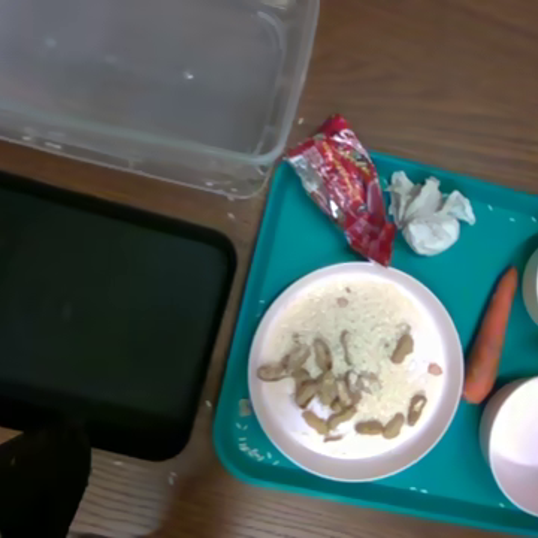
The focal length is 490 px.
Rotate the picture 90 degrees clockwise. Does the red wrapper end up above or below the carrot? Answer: above
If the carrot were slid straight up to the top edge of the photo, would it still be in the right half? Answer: yes
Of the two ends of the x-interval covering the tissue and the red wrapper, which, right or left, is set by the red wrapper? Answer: left
